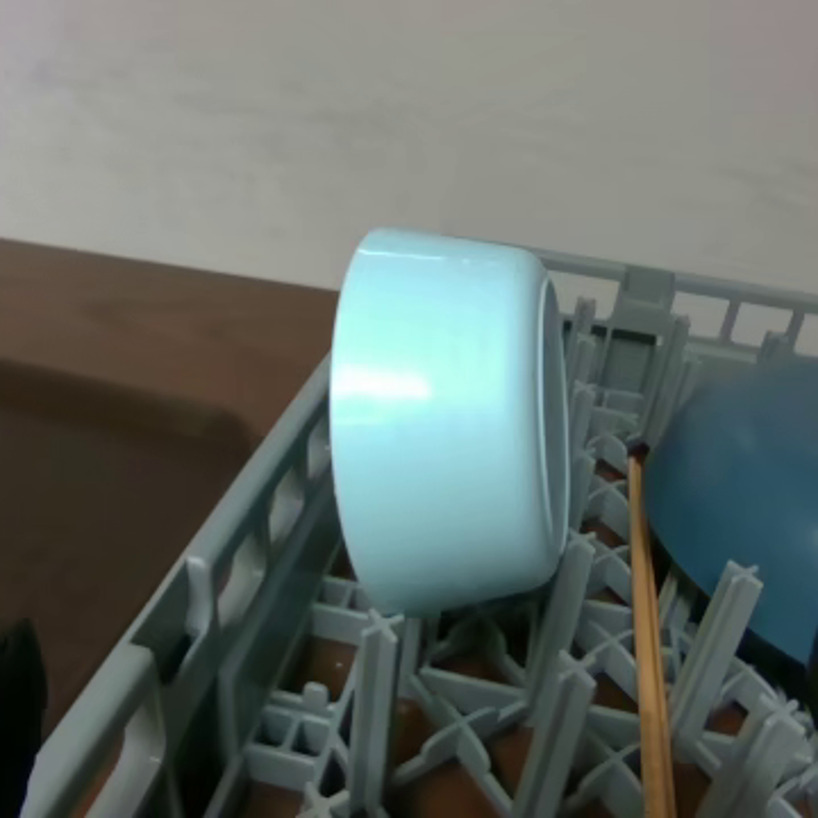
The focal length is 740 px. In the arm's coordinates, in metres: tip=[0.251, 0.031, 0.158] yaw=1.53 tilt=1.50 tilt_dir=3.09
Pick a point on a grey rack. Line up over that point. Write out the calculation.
Grey rack: pixel (185, 703)
Spot straight below the gripper: below the image
Offset right in the image ≈ -0.061 m
Offset up in the image ≈ 0.070 m
Image right, in the arm's axes = (cos(yaw), sin(yaw)) = (cos(1.53), sin(1.53)) = (0.041, 0.999)
Image up, in the arm's axes = (-sin(yaw), cos(yaw)) = (-0.999, 0.041)
Move = offset right * image right + offset up * image up = -0.061 * (0.041, 0.999) + 0.070 * (-0.999, 0.041) = (-0.072, -0.058) m
Target = tip + move = (0.251, 0.031) + (-0.072, -0.058) = (0.179, -0.027) m
Length of the move = sqrt((-0.072)^2 + (-0.058)^2) = 0.092 m
Lined up to begin with (within 0.02 m)? 0.092 >= 0.02, so no
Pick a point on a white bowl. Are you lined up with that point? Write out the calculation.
White bowl: pixel (448, 382)
Spot straight below the gripper: below the image
Offset right in the image ≈ 0.003 m
Offset up in the image ≈ 0.091 m
Image right, in the arm's axes = (cos(yaw), sin(yaw)) = (cos(1.53), sin(1.53)) = (0.041, 0.999)
Image up, in the arm's axes = (-sin(yaw), cos(yaw)) = (-0.999, 0.041)
Move = offset right * image right + offset up * image up = 0.003 * (0.041, 0.999) + 0.091 * (-0.999, 0.041) = (-0.091, 0.007) m
Target = tip + move = (0.251, 0.031) + (-0.091, 0.007) = (0.160, 0.038) m
Length of the move = sqrt((-0.091)^2 + 0.007^2) = 0.091 m
Lined up (within 0.02 m)? 0.091 >= 0.02, so no
